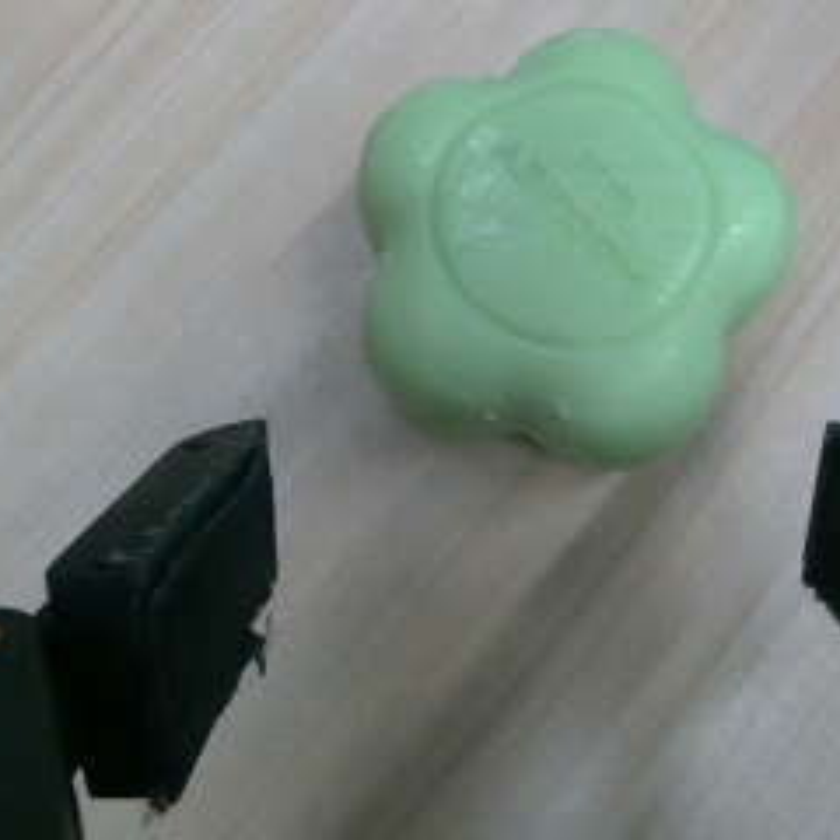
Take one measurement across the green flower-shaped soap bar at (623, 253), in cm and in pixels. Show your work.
Physical size ~ 6.0 cm
Endpoints: (362, 188), (772, 291)
Apparent size = sqrt((772 - 362)**2 + (291 - 188)**2) = 423 px
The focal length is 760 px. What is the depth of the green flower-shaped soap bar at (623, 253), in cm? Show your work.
Depth = focal length * physical size / apparent size = 760 * 6.0 / 423 = 10.8 cm
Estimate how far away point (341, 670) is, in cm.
12.8
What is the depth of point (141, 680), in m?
0.065
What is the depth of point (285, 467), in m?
0.134
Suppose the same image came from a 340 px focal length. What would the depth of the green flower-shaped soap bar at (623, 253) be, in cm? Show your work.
Depth = focal length * physical size / apparent size = 340 * 6.0 / 423 = 4.8 cm
